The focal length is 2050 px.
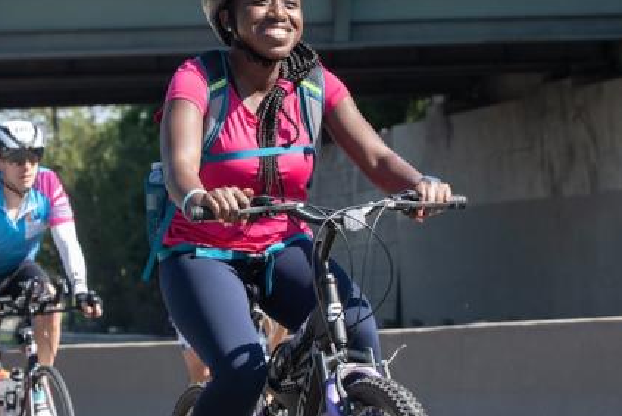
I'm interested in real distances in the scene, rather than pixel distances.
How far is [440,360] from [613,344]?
1.84 metres

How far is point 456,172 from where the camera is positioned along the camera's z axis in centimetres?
3736

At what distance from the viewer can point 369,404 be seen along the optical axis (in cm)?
523

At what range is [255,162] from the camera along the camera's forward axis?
19.0ft

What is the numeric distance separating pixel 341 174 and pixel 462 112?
19.8ft

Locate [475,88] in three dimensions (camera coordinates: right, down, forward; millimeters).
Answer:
(2930, -2126, 36695)

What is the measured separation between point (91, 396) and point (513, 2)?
11493 millimetres

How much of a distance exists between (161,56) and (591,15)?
594cm

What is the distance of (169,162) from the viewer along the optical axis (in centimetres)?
557

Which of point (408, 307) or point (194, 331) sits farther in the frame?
point (408, 307)

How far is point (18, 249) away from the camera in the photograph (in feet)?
33.3

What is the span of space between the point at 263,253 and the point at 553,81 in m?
27.5

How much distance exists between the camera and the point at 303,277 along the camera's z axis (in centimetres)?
592

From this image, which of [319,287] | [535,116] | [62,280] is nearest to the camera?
[319,287]

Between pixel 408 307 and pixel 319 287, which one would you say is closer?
pixel 319 287

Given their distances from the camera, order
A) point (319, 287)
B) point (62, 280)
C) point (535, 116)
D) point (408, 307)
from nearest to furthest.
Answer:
point (319, 287), point (62, 280), point (535, 116), point (408, 307)

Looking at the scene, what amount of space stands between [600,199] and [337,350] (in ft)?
85.8

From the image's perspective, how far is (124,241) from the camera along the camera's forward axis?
179 ft

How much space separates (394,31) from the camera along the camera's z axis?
27.5 meters

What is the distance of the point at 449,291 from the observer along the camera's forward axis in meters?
37.8

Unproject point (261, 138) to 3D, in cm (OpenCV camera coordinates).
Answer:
(-14, -20, 582)

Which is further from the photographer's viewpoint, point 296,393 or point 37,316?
point 37,316

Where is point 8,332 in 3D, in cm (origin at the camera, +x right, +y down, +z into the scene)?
(-845, 350, 5694)
